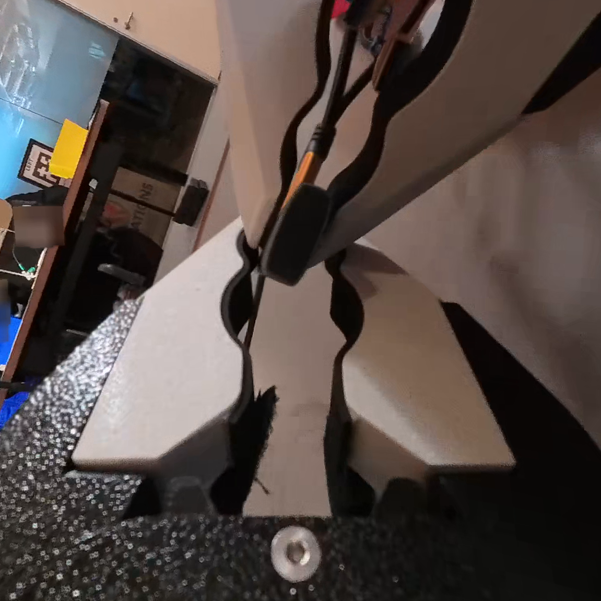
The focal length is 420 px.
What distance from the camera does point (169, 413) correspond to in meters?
0.07

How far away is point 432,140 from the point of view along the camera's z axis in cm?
8.3

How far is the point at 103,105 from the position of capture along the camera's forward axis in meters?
1.51

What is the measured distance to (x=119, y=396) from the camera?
74 millimetres

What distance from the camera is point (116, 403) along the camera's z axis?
0.07 metres

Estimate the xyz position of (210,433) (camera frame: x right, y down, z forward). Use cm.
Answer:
(-1.5, 2.1, 7.0)

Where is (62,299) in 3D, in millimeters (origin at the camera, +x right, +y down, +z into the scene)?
(-891, -14, 1554)

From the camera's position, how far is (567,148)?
153 mm

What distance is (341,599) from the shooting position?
0.05 meters

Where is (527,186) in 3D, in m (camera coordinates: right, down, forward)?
(0.089, -0.046, 0.163)

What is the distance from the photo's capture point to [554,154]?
0.16m

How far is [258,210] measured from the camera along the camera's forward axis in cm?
9.9
